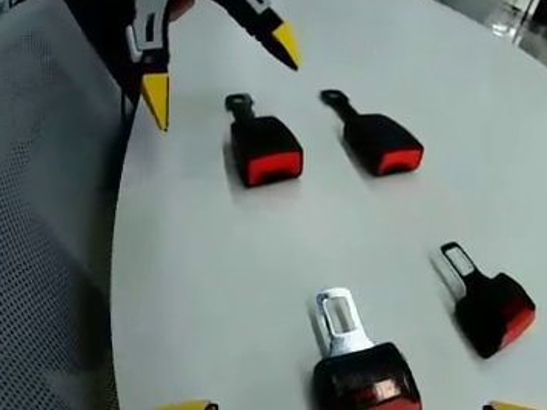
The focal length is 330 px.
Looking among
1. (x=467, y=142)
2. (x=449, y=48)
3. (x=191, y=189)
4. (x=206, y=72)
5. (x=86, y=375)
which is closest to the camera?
(x=86, y=375)

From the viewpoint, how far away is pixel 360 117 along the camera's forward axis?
1.005ft

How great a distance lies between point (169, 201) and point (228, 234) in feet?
0.204

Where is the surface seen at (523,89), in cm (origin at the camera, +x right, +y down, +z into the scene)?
(52.0, -28.0, 52.7)

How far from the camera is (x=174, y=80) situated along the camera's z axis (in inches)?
16.29

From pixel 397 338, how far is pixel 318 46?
1.595ft

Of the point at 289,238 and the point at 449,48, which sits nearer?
the point at 289,238

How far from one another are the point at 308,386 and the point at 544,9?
636.0 centimetres

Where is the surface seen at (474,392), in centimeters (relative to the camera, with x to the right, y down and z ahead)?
(12.6, 12.0, 15.4)

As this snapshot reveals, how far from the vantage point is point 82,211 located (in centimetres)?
25.9

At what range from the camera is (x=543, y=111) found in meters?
0.468

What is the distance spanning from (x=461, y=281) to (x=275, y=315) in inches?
5.57

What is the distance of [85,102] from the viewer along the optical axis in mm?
299

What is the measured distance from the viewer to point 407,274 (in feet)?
0.710

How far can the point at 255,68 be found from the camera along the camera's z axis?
43.7 cm

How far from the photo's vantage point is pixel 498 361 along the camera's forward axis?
167mm

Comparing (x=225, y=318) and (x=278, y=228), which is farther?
(x=278, y=228)

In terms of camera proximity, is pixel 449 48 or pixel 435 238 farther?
pixel 449 48

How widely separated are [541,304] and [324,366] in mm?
203

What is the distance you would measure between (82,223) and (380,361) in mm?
259

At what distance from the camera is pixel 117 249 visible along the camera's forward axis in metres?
0.229

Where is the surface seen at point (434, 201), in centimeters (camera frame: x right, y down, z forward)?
(14.3, -0.6, 26.7)

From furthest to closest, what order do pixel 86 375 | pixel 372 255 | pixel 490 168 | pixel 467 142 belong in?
pixel 467 142
pixel 490 168
pixel 372 255
pixel 86 375
